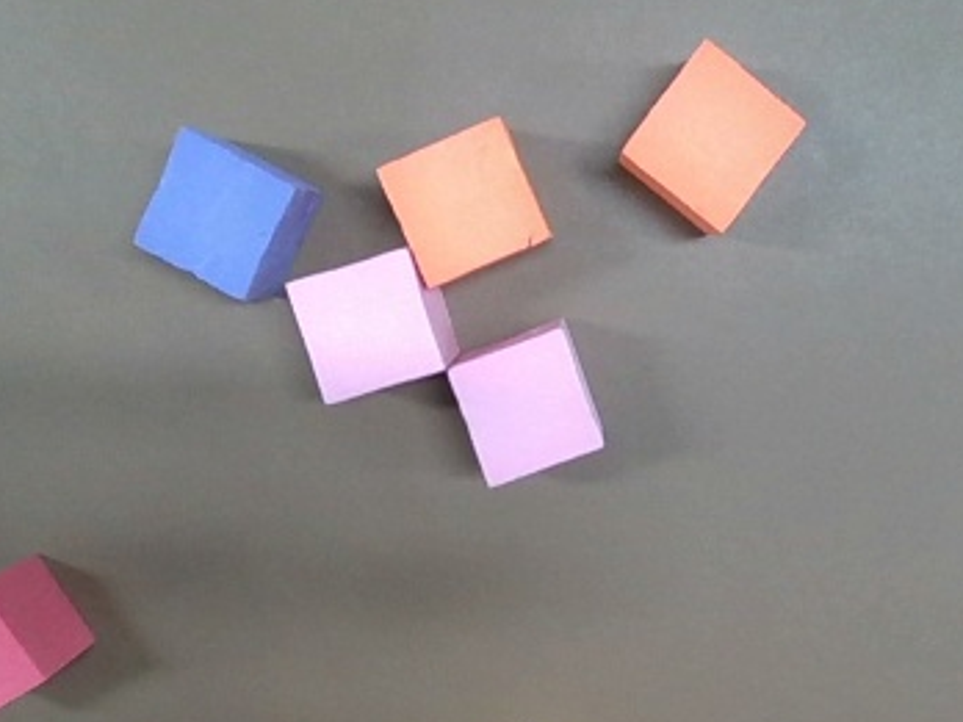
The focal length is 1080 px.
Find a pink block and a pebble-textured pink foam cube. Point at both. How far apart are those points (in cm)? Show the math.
Pink block: at (518, 388), depth ≈ 50.8 cm
Pebble-textured pink foam cube: at (1, 637), depth ≈ 54.6 cm
Gap across the image ≈ 29.4 cm
Depth gap = 54.6 − 50.8 = 3.8 cm
Distance = √(gap across the image² + depth gap²) = √(29.4² + 3.8²) = 29.6 cm
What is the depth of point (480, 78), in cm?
53.2
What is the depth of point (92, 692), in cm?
61.6
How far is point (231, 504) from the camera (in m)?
0.587
